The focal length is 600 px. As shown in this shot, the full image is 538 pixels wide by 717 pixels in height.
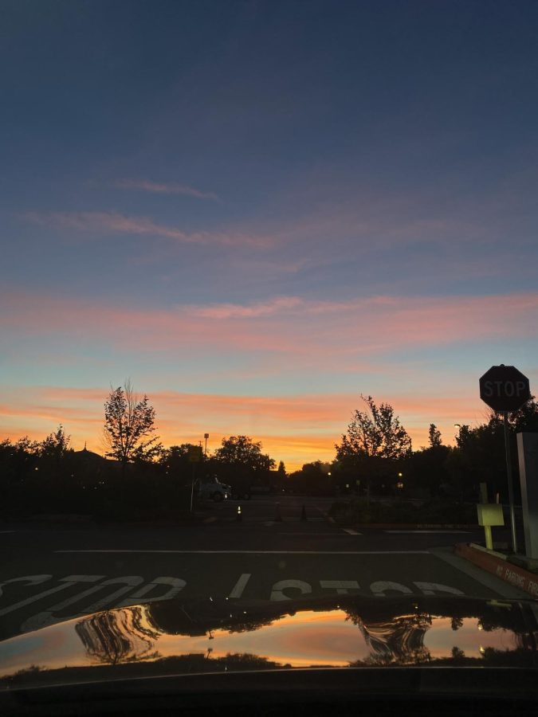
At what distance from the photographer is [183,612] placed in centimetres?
413

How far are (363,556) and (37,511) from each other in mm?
18725

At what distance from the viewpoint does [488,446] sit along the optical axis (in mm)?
47031

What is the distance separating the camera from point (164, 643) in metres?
3.05

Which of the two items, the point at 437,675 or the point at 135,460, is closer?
the point at 437,675

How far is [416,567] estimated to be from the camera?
1188 cm

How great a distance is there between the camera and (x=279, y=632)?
341cm

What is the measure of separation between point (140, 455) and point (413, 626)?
28497mm

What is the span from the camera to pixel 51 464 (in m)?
37.2

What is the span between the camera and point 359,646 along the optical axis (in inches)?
115

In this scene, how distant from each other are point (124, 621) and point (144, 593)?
18.2ft

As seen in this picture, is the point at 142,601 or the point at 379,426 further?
the point at 379,426

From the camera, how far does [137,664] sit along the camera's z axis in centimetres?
257

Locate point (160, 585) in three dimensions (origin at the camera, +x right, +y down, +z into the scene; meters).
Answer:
(-1.76, 3.68, 9.71)

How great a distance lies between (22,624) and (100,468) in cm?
2832

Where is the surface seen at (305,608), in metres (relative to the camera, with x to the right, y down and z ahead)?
(0.27, 1.86, 4.45)

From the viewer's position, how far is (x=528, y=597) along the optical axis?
29.0 feet

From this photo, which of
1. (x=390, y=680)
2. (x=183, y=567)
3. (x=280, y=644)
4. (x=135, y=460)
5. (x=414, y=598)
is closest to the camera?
(x=390, y=680)

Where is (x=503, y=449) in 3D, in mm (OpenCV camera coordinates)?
(17419, 6784, 44500)

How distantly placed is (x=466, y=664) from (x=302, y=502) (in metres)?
54.8

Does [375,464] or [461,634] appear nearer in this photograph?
[461,634]

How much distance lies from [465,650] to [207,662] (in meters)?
1.21

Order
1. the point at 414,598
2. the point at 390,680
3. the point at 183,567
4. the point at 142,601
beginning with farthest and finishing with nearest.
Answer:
the point at 183,567 → the point at 142,601 → the point at 414,598 → the point at 390,680
